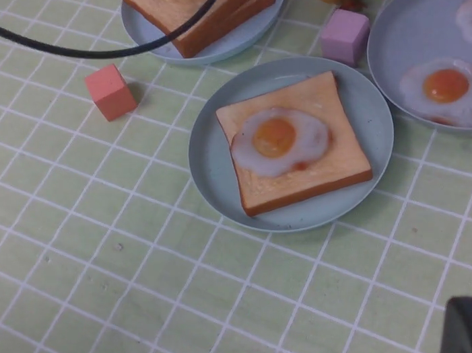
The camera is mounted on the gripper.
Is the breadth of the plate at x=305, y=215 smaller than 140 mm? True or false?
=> false
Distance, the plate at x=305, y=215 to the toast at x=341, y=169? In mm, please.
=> 50 mm
